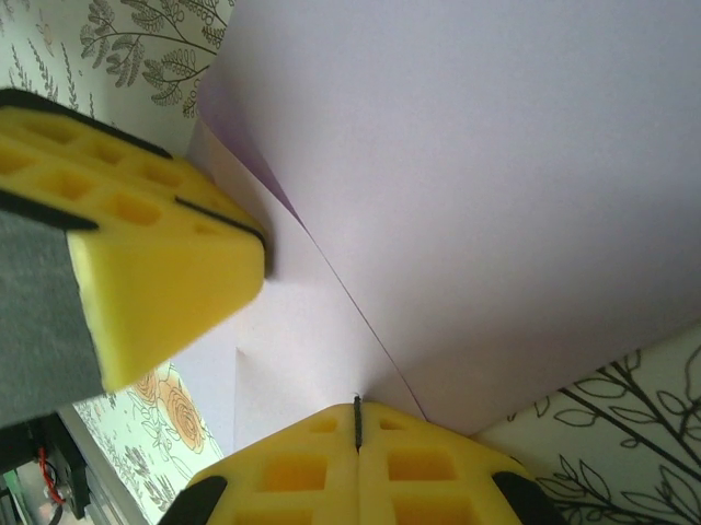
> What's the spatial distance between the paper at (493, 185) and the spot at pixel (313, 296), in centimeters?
4.8 cm
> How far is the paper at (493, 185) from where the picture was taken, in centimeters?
6.3 cm
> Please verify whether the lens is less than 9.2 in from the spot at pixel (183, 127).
Yes
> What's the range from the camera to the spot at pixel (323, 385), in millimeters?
101 mm
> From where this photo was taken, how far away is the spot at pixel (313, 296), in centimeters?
9.6 cm
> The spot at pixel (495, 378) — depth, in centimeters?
7.0 cm
